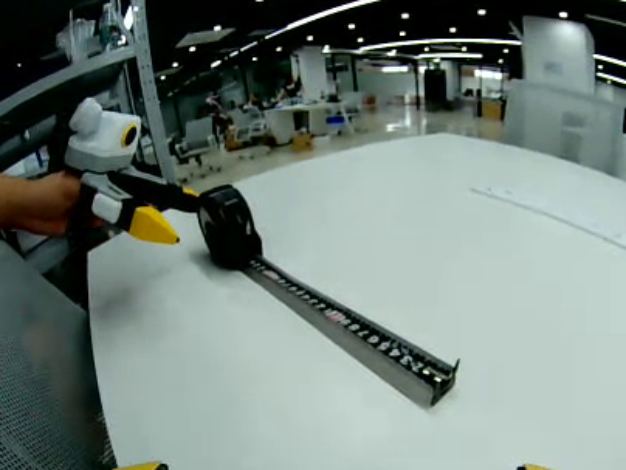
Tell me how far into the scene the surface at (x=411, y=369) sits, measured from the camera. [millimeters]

About 178 mm from the camera.

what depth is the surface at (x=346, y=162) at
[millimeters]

It's roughly 714 mm from the lens.

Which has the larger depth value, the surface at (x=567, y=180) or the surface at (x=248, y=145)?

Farther: the surface at (x=248, y=145)

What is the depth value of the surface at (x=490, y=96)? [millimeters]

Approximately 4933 mm.

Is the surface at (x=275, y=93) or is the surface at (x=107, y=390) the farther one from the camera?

The surface at (x=275, y=93), it's more distant.

